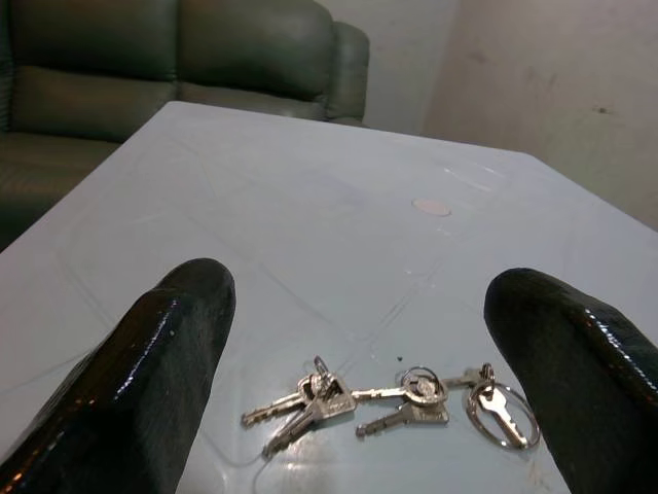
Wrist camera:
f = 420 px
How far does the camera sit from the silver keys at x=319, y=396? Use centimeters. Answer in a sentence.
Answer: Relative to the camera, the silver keys at x=319, y=396 sits at a depth of 22.1 centimeters.
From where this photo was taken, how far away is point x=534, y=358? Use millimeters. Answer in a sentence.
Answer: In camera coordinates, point x=534, y=358 has a depth of 84 millimeters.
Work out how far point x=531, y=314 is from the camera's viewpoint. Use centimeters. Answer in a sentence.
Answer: Point x=531, y=314 is at a depth of 8.5 centimeters.
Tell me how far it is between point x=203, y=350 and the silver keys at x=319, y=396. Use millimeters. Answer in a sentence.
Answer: The straight-line distance between point x=203, y=350 and the silver keys at x=319, y=396 is 153 millimeters.
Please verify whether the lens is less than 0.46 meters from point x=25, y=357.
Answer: Yes.
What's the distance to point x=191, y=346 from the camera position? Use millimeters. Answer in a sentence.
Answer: Relative to the camera, point x=191, y=346 sits at a depth of 75 millimeters.
